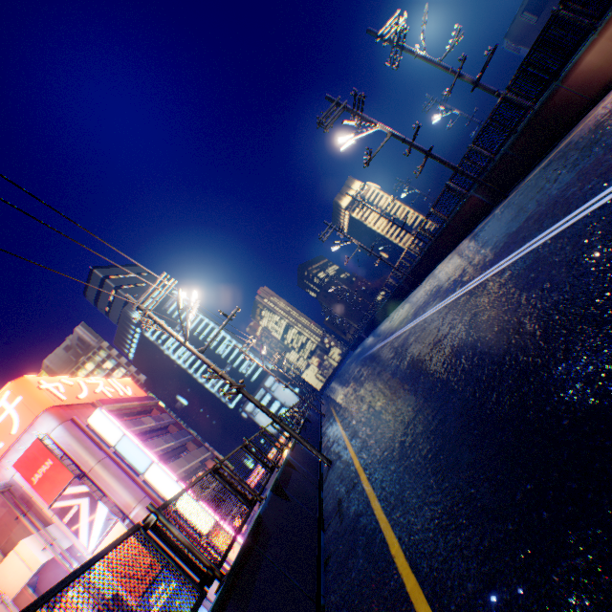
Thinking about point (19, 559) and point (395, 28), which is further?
point (19, 559)

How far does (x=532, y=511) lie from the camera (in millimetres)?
2268

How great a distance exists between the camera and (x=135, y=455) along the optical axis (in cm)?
2509

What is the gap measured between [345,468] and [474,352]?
484cm

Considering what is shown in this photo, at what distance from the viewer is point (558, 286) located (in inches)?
162

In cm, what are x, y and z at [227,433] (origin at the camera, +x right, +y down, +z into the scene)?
(-1905, 3082, 7388)

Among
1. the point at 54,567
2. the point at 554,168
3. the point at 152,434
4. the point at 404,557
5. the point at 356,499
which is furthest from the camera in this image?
the point at 152,434

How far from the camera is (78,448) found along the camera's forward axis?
938 inches

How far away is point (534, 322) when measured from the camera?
4070 mm

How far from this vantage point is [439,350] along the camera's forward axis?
7.31 m

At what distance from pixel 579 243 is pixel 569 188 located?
299 cm

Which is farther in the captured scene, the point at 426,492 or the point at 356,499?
the point at 356,499

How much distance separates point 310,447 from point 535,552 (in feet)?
29.3

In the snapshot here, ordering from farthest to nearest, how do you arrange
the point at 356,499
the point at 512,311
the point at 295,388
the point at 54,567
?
the point at 295,388 > the point at 54,567 > the point at 356,499 > the point at 512,311

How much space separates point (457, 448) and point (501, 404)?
76 centimetres

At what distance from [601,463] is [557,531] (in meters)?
0.53

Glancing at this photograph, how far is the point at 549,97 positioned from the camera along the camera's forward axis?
32.8 ft

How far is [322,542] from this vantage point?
5.80 m

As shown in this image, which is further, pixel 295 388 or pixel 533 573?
pixel 295 388

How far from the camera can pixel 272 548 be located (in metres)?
4.76

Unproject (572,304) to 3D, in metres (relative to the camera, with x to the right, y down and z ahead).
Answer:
(3.08, -0.02, 3.54)

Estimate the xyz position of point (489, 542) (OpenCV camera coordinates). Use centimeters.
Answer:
(145, 188, 243)

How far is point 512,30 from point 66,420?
5435 centimetres
